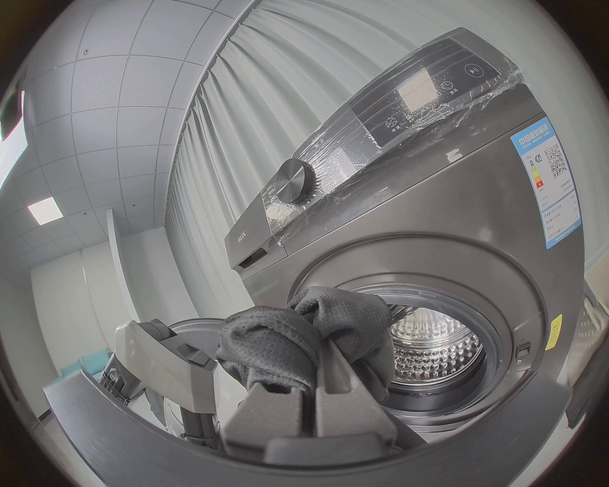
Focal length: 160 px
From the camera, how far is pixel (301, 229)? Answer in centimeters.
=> Estimated at 23 cm.
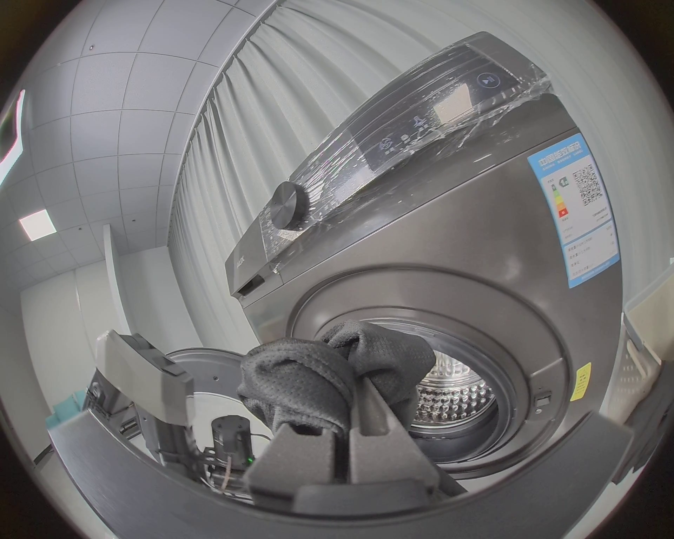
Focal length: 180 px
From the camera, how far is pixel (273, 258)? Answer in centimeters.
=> Estimated at 26 cm.
